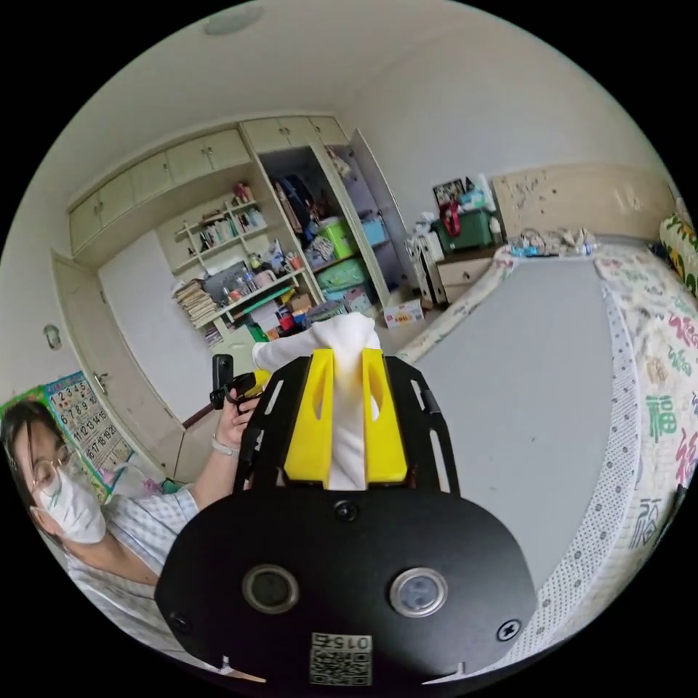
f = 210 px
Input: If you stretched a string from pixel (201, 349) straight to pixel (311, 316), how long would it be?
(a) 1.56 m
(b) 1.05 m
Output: (a)
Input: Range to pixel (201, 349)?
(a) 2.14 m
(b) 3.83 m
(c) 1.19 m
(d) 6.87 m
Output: (a)
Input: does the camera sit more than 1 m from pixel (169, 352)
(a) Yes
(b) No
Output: (a)
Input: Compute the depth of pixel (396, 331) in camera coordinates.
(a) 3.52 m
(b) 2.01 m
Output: (b)
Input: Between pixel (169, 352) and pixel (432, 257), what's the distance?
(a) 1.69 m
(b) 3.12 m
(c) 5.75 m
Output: (b)
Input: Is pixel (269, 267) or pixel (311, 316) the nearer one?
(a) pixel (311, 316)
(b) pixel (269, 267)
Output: (a)
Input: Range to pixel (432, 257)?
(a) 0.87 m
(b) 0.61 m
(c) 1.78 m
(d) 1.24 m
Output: (c)
